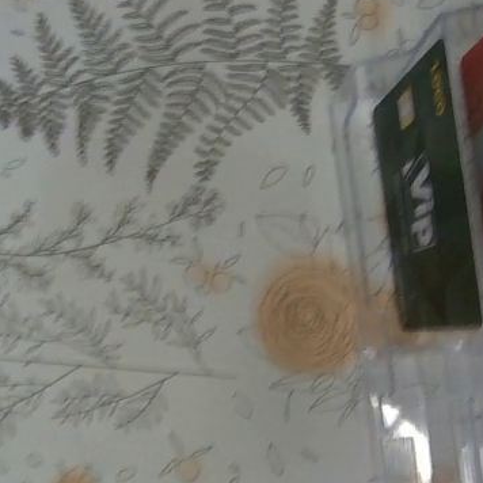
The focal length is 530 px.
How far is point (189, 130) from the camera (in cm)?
21.4
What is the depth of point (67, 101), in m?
0.221
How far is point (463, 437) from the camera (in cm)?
20.0
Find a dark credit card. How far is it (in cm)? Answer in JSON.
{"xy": [415, 124], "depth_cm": 17.3}
